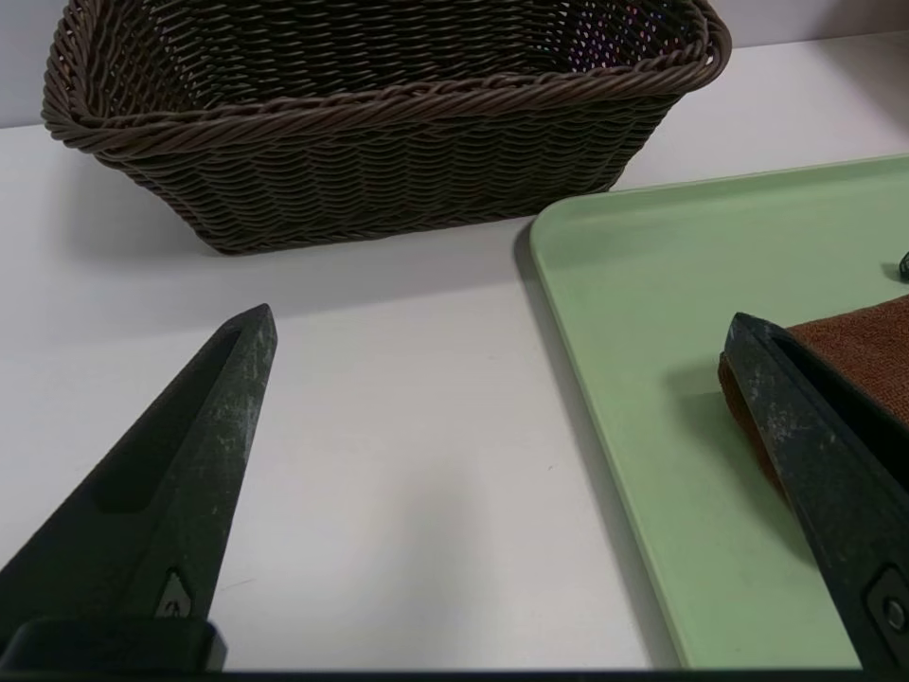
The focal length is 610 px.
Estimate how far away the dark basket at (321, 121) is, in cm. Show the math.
Real size: about 26.2 cm
Edges: (47, 126), (653, 126)
Size in the image = 653 - 47 = 606 px
Distance = focal length * real size / size in the image = 610 * 26.2 / 606 = 26.4 cm
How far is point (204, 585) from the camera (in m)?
0.08
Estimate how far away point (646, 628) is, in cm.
21.4
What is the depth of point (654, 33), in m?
0.31
